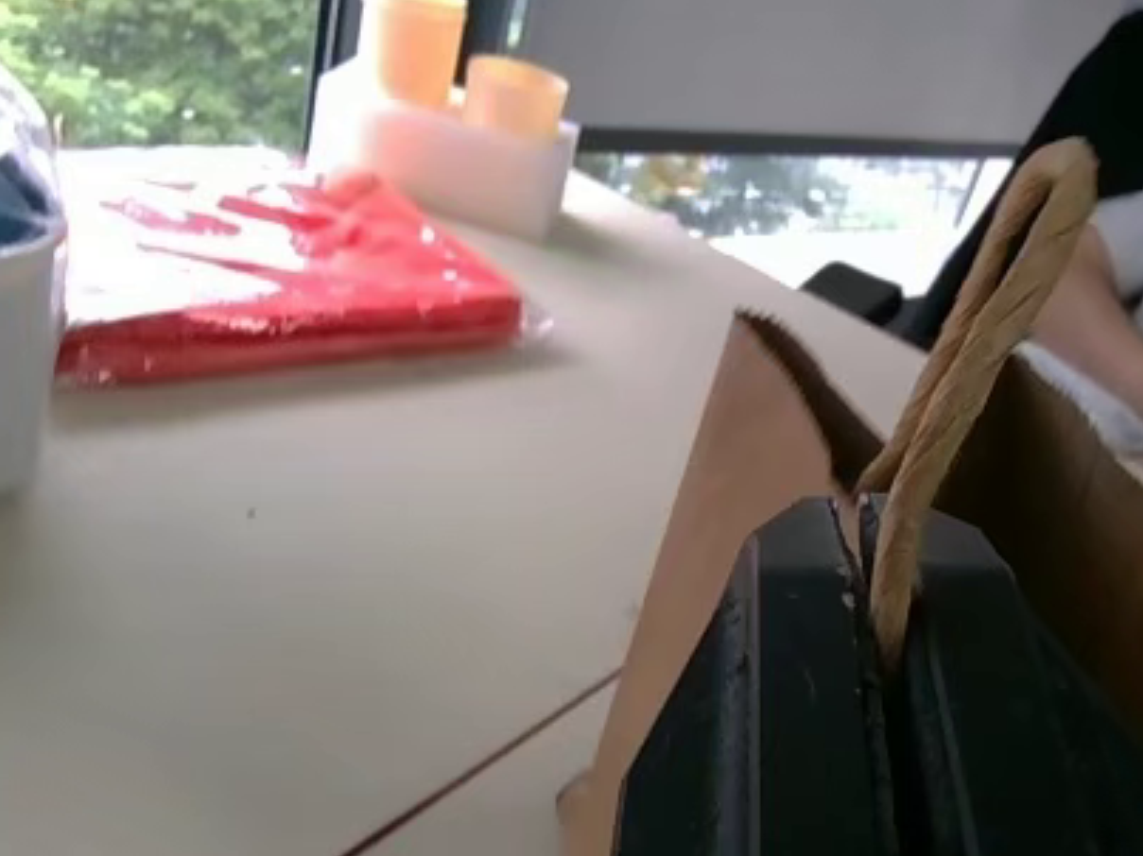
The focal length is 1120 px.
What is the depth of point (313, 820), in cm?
28.1
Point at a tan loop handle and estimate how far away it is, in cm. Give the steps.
Position in the image: (1008, 284)
Opposite edges: (870, 591), (1064, 144)
Size in pixels = sqrt((1064 - 870)^2 + (591 - 144)^2) = 487 px
True size: about 3.3 cm
Depth = focal length * true size / size in pixels = 1120 * 3.3 / 487 = 7.6 cm
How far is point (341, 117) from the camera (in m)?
0.638
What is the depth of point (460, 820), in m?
0.294
